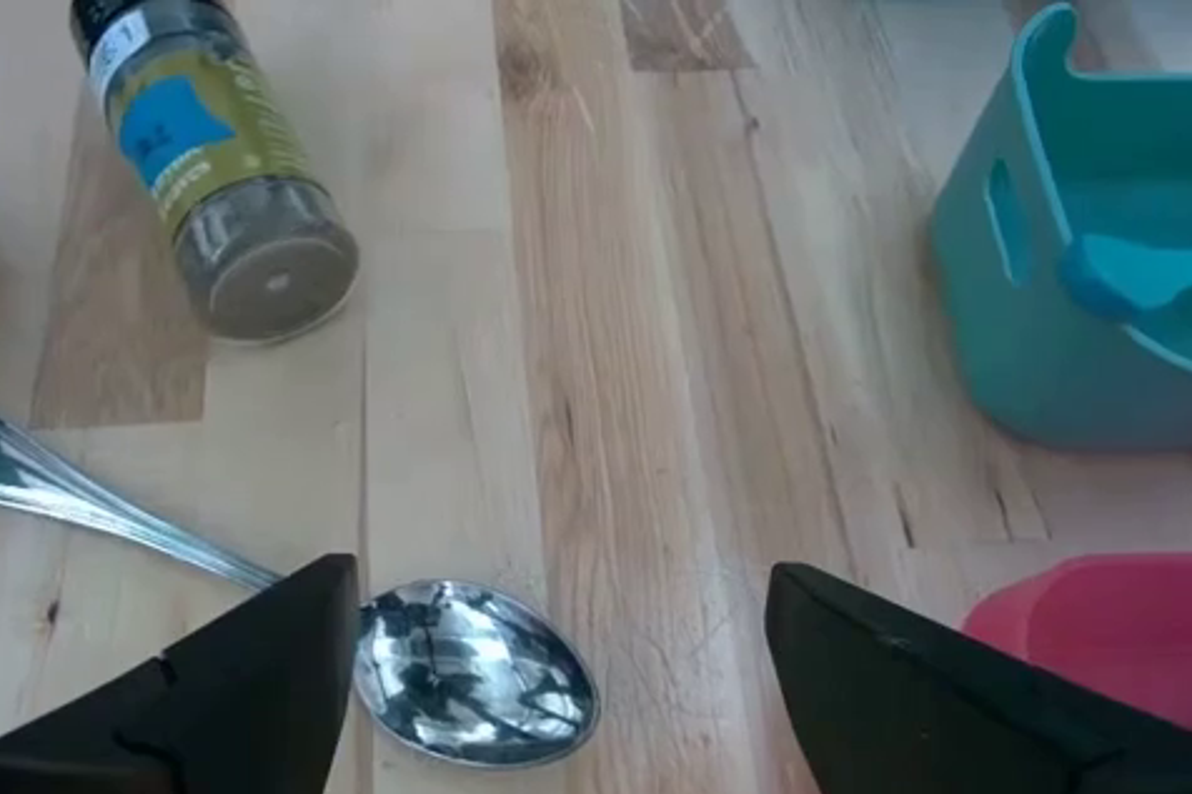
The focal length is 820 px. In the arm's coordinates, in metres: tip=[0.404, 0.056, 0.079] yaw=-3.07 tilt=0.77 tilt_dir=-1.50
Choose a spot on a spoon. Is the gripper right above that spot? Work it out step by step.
Spoon: pixel (441, 665)
Going straight down, the gripper lands at: (538, 673)
Error right in the picture ≈ -0.021 m
Error up in the picture ≈ 0.002 m
Picture right, in the arm's axes = (cos(yaw), sin(yaw)) = (cos(-3.07), sin(-3.07)) = (-0.997, -0.072)
Picture up, in the arm's axes = (-sin(yaw), cos(yaw)) = (0.072, -0.997)
Move = error right · picture right + error up · picture up = -0.021 · (-0.997, -0.072) + 0.002 · (0.072, -0.997) = (0.021, 0.000) m
Goal = tip + move = (0.404, 0.056) + (0.021, 0.000) = (0.425, 0.056) m
Length of the move = √(0.021² + 0.000²) = 0.021 m
Lined up (within 0.02 m)? 0.021 ≥ 0.02, so no
